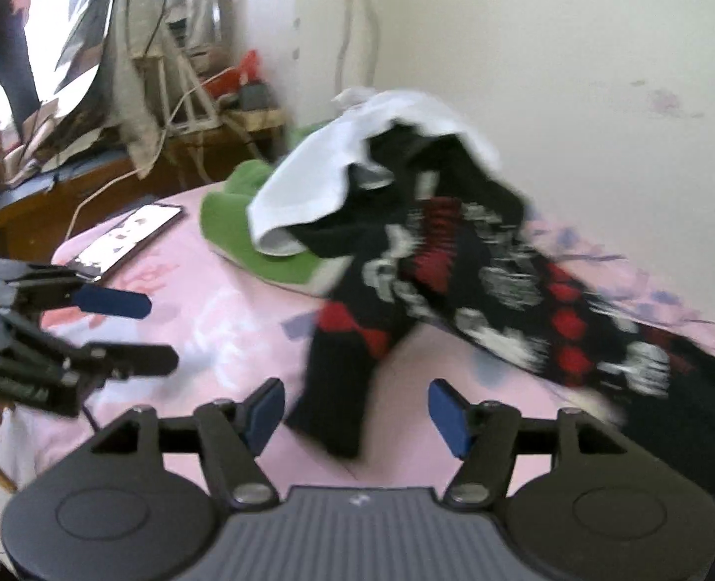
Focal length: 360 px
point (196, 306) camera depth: 29.2 centimeters
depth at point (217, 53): 81.8 centimeters
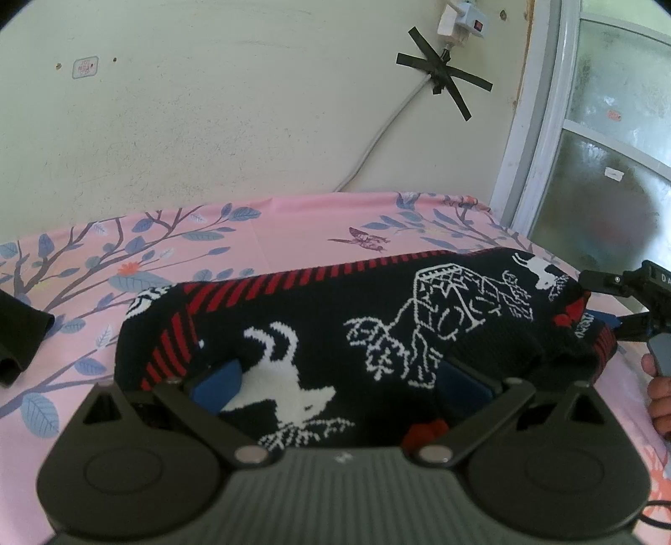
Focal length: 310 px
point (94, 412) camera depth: 6.3 centimeters
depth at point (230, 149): 36.2 centimeters
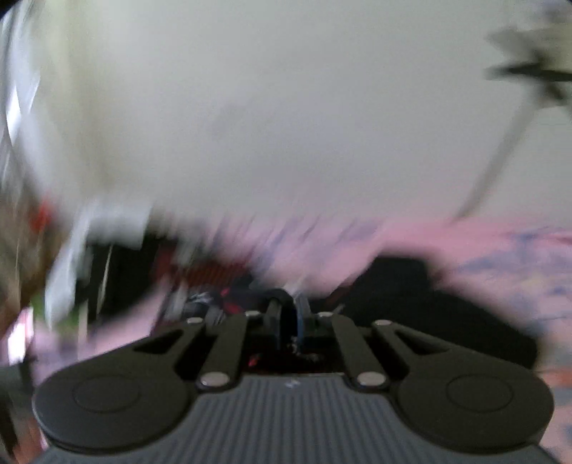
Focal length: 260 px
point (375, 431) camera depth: 3.7 centimeters
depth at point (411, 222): 36.3 centimeters
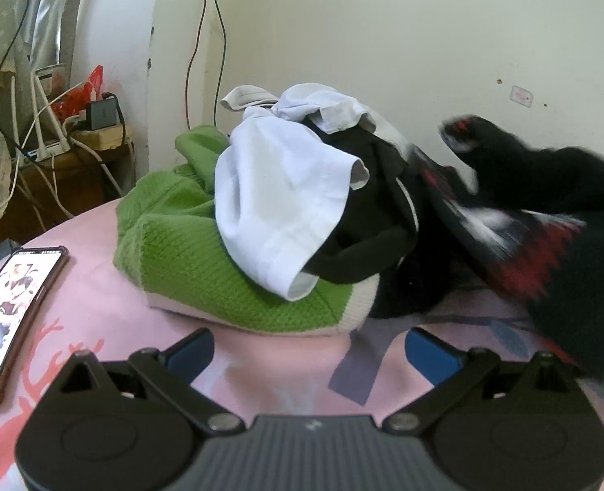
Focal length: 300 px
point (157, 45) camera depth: 41.9 centimeters
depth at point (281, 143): 23.3 centimeters
